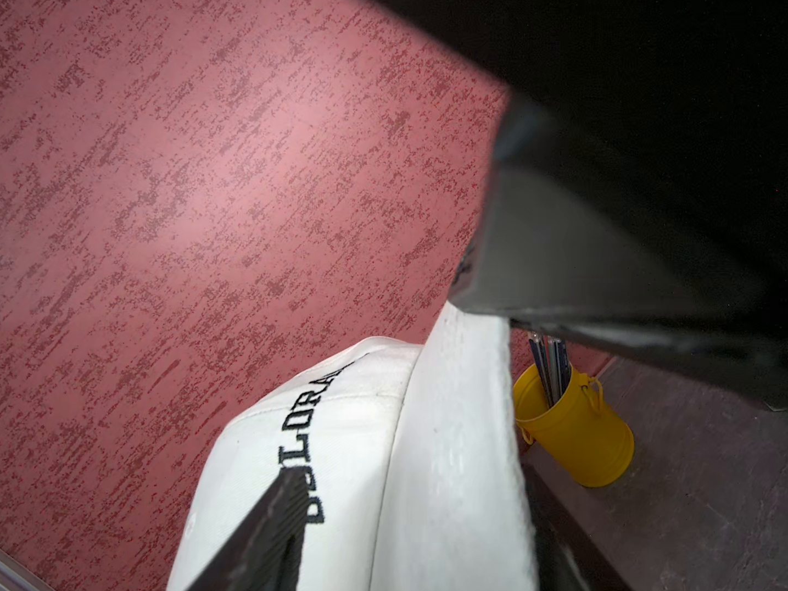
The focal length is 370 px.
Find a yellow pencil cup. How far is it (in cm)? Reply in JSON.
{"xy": [580, 430], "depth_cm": 41.4}
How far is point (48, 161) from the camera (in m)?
0.492
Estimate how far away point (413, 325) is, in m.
0.560
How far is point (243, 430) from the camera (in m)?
0.155
